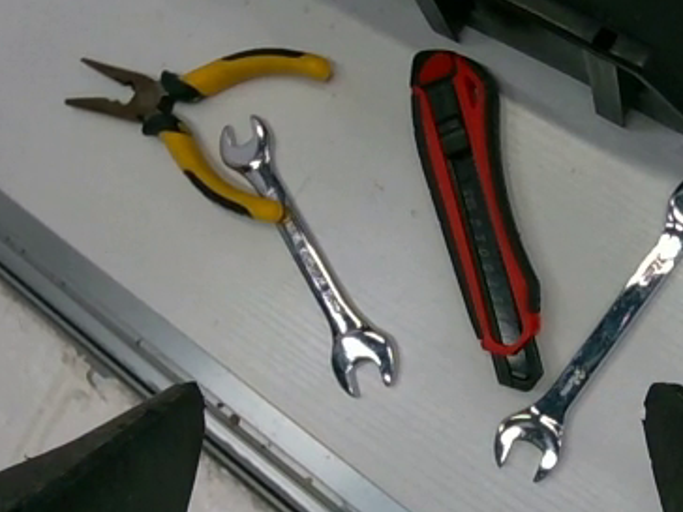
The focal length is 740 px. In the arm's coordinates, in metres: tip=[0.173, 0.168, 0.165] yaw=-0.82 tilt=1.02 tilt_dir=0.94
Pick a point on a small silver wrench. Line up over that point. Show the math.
Small silver wrench: at (539, 424)
Spot straight below the gripper: (547, 401)
Error right in the image ~ -0.003 m
Error up in the image ~ -0.009 m
Image right, in the arm's axes = (cos(yaw), sin(yaw)) = (cos(-0.82), sin(-0.82)) = (0.682, -0.731)
Image up, in the arm's axes = (-sin(yaw), cos(yaw)) = (0.731, 0.682)
Move = error right * image right + error up * image up = -0.003 * (0.682, -0.731) + (-0.009) * (0.731, 0.682) = (-0.009, -0.004) m
Goal = tip + move = (0.173, 0.168) + (-0.009, -0.004) = (0.164, 0.164) m
Distance to move = sqrt((-0.009)**2 + (-0.004)**2) = 0.010 m
Lined up before moving (within 0.02 m)? 0.010 < 0.02, so yes
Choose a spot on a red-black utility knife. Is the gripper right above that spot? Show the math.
Red-black utility knife: at (455, 96)
Spot straight below the gripper: (547, 401)
Error right in the image ~ -0.034 m
Error up in the image ~ 0.134 m
Image right, in the arm's axes = (cos(yaw), sin(yaw)) = (cos(-0.82), sin(-0.82)) = (0.682, -0.731)
Image up, in the arm's axes = (-sin(yaw), cos(yaw)) = (0.731, 0.682)
Move = error right * image right + error up * image up = -0.034 * (0.682, -0.731) + 0.134 * (0.731, 0.682) = (0.075, 0.116) m
Goal = tip + move = (0.173, 0.168) + (0.075, 0.116) = (0.248, 0.284) m
Distance to move = sqrt(0.075**2 + 0.116**2) = 0.138 m
Lined up (within 0.02 m)? 0.138 >= 0.02, so no
